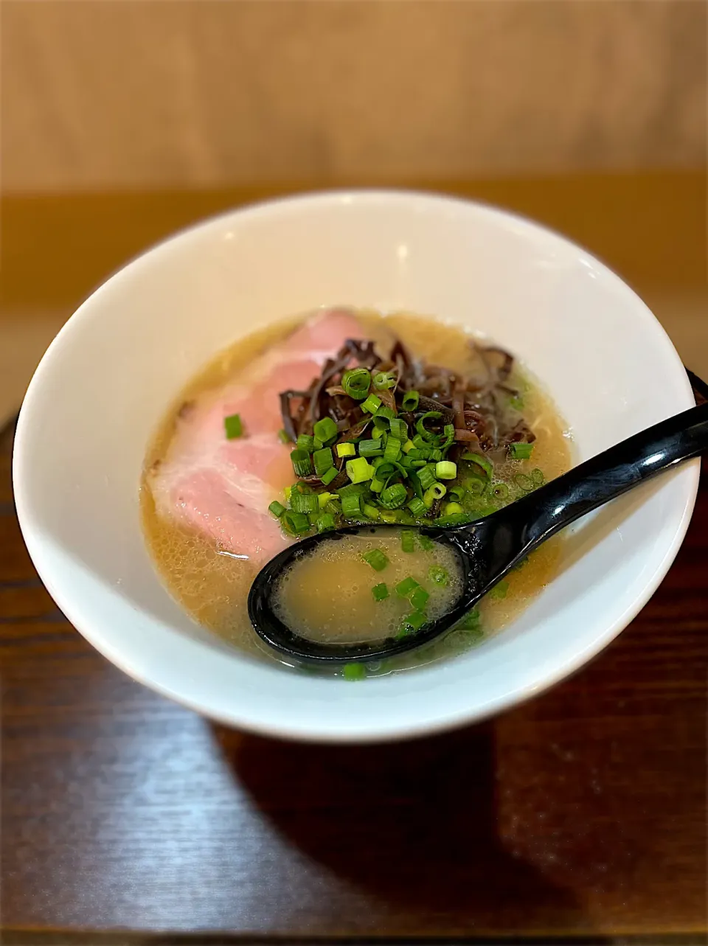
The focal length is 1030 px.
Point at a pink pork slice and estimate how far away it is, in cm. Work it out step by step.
Pixel: (253, 457)
Opposite edges: (198, 531), (330, 310)
Apparent size = sqrt((330 - 198)**2 + (531 - 310)**2) = 257 px
True size ~ 9.3 cm
Depth = focal length * true size / apparent size = 1030 * 9.3 / 257 = 37.3 cm
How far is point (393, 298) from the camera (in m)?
0.406
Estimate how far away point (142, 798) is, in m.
0.335
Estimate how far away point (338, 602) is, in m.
0.316
